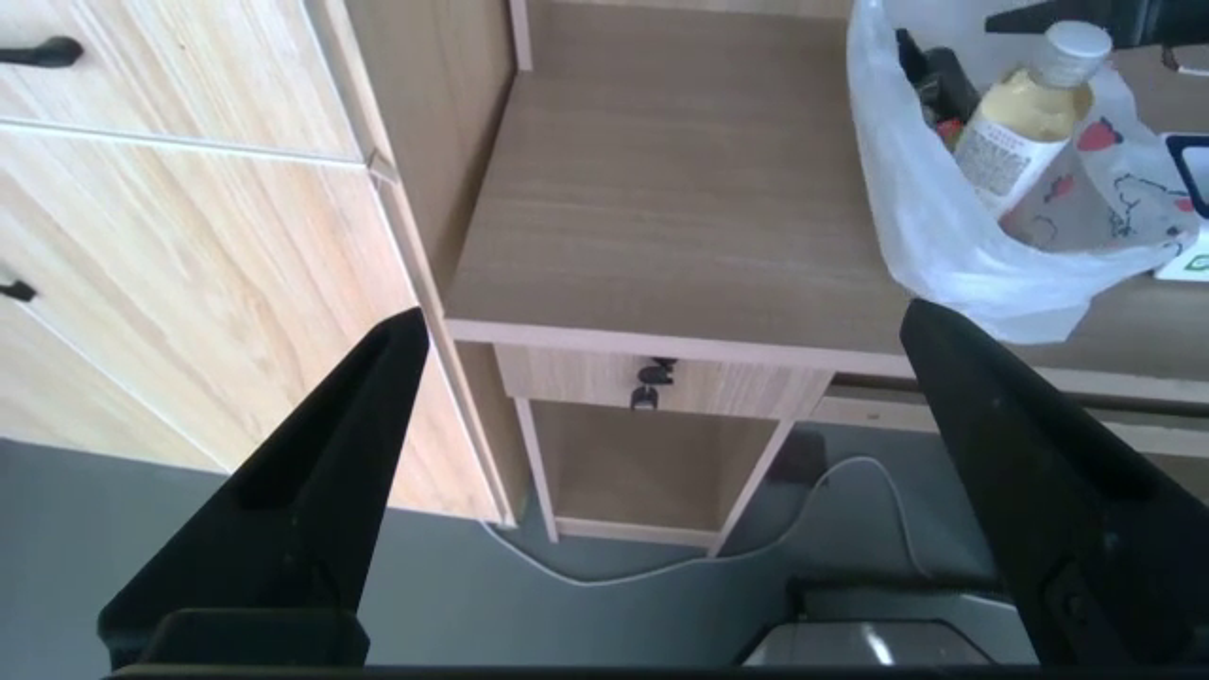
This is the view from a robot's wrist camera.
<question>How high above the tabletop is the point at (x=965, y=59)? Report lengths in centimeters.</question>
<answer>7.4 centimetres</answer>
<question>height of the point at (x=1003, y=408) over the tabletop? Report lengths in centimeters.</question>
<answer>28.6 centimetres</answer>
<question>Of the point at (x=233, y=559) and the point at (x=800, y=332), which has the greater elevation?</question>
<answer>The point at (x=233, y=559)</answer>
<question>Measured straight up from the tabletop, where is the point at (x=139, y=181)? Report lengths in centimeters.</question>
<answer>6.2 centimetres</answer>
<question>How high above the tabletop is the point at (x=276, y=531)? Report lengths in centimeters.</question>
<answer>29.1 centimetres</answer>
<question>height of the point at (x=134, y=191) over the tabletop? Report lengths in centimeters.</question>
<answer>5.2 centimetres</answer>
